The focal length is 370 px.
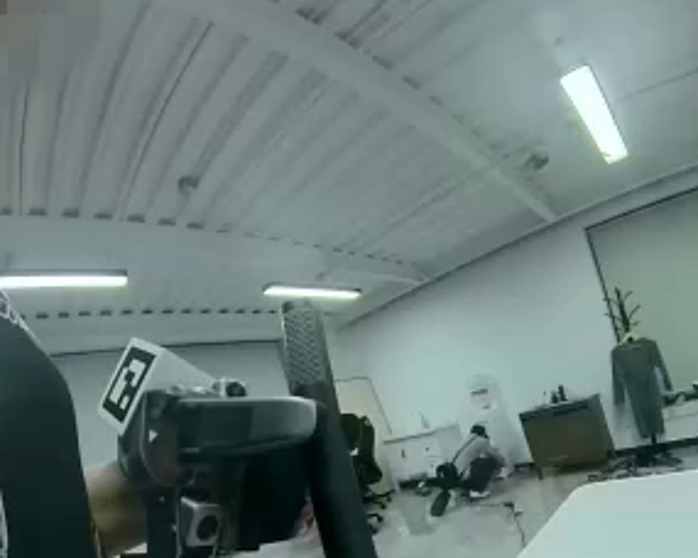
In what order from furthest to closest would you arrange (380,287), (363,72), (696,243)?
(380,287) > (696,243) > (363,72)

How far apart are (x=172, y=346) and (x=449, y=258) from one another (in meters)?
3.543

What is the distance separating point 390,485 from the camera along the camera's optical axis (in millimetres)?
4429

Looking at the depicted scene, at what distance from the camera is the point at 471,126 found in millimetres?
2533

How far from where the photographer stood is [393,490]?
434.0 centimetres

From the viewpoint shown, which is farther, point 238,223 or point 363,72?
point 238,223

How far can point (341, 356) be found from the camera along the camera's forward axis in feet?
18.556

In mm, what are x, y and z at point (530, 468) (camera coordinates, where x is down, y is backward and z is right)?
(2098, -3395, 1956)

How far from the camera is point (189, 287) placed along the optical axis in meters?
4.144

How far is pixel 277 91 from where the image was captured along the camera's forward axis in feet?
6.966

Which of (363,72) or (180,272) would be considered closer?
(363,72)

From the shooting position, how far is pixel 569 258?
3.540 m

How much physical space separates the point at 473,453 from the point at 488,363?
1212mm

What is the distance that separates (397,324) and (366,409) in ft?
4.337

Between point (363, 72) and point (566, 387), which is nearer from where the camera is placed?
point (363, 72)

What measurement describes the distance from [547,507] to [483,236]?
9.975 feet

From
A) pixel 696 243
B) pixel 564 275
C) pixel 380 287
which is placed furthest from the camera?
pixel 380 287

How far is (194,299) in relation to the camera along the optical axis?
14.584 ft

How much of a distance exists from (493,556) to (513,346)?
2551 millimetres

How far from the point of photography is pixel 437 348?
4611 millimetres

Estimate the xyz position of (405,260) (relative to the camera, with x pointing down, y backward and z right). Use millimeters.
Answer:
(-234, -4617, 669)

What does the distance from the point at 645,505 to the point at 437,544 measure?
204.5 cm

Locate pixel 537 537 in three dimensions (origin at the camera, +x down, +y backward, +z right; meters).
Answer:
(0.717, -0.764, 0.493)
